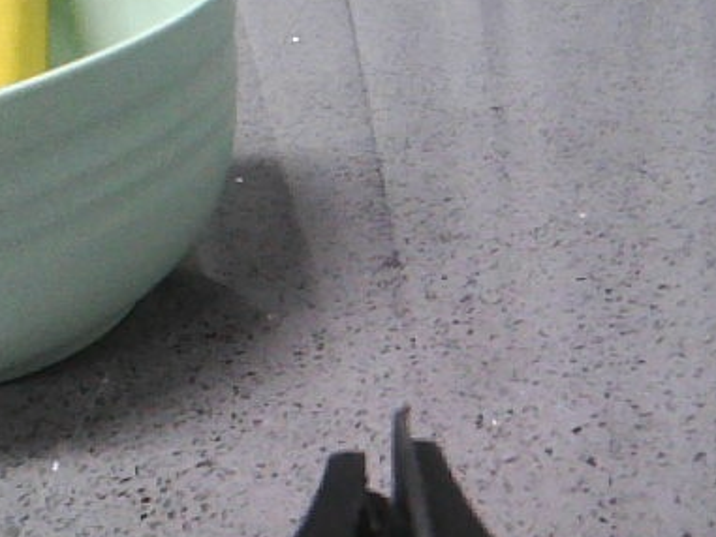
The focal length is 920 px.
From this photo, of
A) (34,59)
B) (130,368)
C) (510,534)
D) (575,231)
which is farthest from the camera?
(34,59)

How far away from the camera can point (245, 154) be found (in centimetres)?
42.4

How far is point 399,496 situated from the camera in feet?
0.324

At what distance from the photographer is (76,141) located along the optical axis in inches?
8.68

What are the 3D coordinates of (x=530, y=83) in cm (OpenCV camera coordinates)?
(8.2, -8.8, 43.7)

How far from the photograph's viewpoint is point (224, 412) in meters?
0.260

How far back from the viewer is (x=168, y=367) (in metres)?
0.283

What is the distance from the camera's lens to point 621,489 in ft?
0.690

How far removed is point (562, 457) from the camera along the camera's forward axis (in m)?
0.222

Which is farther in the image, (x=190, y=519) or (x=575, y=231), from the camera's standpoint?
(x=575, y=231)

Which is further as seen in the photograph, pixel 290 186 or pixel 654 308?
pixel 290 186

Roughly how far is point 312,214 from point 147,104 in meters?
0.131

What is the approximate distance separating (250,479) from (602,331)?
106 mm

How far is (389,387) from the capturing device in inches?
10.11

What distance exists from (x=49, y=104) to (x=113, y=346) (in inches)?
4.23

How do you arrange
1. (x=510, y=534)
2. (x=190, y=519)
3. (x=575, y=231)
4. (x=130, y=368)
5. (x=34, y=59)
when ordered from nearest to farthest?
(x=510, y=534) → (x=190, y=519) → (x=130, y=368) → (x=575, y=231) → (x=34, y=59)

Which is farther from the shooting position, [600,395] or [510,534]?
[600,395]

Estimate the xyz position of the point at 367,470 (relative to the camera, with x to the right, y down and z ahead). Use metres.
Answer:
(0.001, 0.023, 0.105)

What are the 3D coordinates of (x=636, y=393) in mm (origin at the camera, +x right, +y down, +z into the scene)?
(71, 32, 236)

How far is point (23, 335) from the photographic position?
0.251 meters

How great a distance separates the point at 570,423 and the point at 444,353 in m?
0.046

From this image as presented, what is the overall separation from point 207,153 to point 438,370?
91 mm

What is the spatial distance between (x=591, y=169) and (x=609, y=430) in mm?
146
